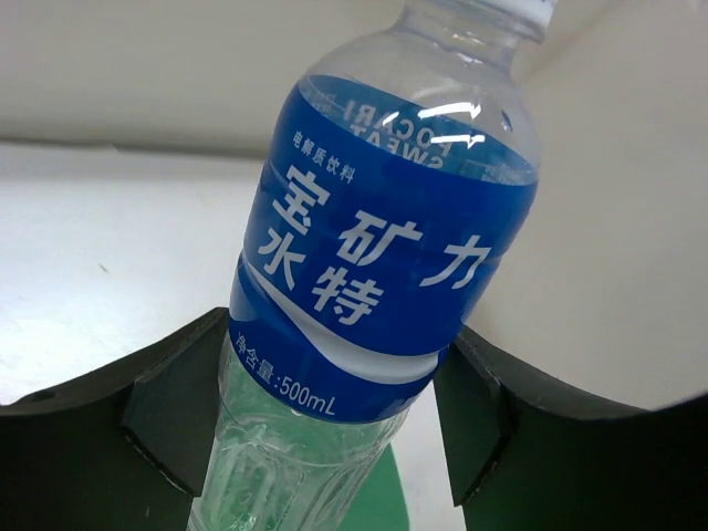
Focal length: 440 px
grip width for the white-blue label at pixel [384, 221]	56 millimeters
